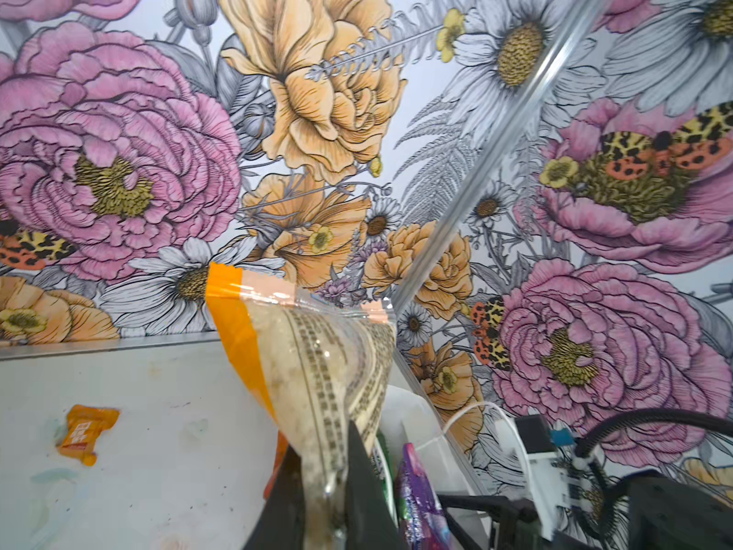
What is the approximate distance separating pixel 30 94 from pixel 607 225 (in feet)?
2.889

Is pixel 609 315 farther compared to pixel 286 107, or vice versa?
pixel 609 315

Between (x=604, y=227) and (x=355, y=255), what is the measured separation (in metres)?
0.480

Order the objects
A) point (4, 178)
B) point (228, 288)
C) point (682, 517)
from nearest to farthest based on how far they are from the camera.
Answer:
1. point (228, 288)
2. point (682, 517)
3. point (4, 178)

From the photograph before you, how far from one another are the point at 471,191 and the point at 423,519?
2.166ft

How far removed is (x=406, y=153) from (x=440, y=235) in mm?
275

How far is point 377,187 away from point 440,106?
0.184 metres

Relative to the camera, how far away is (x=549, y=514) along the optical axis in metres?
0.308

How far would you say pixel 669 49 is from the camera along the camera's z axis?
21.64 inches

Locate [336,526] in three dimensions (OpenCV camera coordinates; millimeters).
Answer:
(-7, 52, 70)

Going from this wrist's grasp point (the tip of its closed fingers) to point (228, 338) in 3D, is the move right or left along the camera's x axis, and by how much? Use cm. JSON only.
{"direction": "left", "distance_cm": 2.9}

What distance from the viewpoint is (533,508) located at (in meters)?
0.318

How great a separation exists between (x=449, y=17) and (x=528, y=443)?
57.9 centimetres

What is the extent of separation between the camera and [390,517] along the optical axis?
0.064 m

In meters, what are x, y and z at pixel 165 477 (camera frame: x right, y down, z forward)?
(-0.303, 0.285, 0.437)

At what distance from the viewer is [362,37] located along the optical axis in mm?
464

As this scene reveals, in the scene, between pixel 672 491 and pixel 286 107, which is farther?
pixel 286 107

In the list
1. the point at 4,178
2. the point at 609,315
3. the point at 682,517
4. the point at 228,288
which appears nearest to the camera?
the point at 228,288

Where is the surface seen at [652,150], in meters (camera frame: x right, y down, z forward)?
(0.463, -0.193, 0.566)

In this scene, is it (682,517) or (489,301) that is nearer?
(682,517)

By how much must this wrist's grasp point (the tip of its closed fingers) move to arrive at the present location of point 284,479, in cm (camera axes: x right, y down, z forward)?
(-0.6, -0.4, -2.4)

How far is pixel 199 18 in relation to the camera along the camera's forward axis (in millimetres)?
348

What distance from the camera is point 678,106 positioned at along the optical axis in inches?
21.39

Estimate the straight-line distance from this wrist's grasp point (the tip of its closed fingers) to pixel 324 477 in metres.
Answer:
0.022

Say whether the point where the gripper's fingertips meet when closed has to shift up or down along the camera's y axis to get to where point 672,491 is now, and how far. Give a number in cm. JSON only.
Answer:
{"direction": "down", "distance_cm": 9.6}

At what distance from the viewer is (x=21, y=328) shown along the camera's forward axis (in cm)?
45.4

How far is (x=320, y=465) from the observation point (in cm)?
7.4
